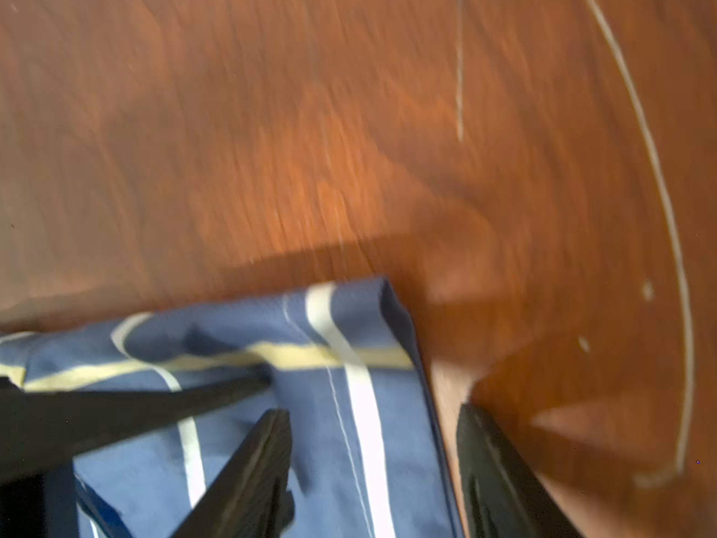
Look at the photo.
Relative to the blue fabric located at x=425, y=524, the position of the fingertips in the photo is higher.
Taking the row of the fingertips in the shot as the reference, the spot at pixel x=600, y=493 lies below it.
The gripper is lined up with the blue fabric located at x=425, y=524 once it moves 0.5 inches to the right and 1.1 inches down.
